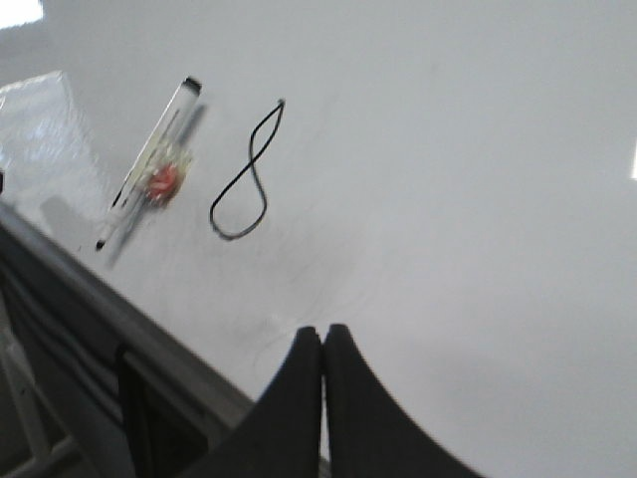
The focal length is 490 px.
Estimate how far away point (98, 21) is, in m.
0.561
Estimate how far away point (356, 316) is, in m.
0.251
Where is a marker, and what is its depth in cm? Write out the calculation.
Location: (147, 162)
Edges: (98, 249), (196, 81)
Size in pixels = √((196 − 98)² + (249 − 81)²) = 194 px
Physical size ≈ 15.2 cm
Depth = focal length × physical size / size in pixels = 490 × 15.2 / 194 = 38.4 cm
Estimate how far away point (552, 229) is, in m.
0.220
